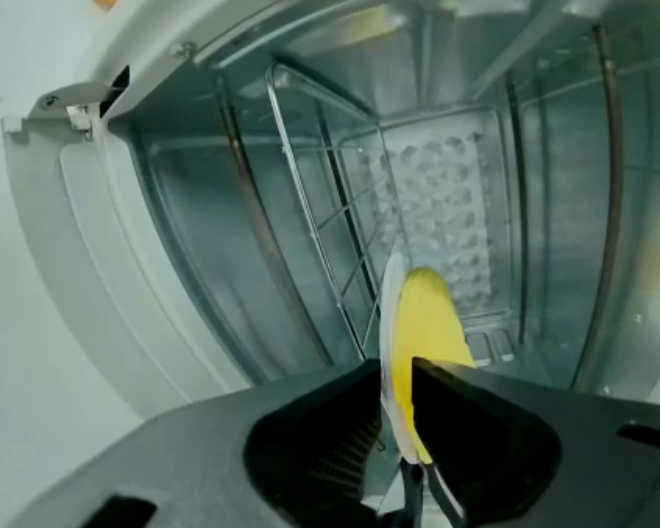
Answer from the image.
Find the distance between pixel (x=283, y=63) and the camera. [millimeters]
around 66 mm

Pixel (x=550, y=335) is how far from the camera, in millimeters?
around 179 mm

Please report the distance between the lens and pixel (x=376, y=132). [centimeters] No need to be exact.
around 23 cm

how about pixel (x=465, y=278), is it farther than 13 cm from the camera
yes

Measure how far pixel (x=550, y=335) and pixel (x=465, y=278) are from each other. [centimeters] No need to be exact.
around 13 cm

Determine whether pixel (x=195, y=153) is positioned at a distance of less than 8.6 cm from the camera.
no

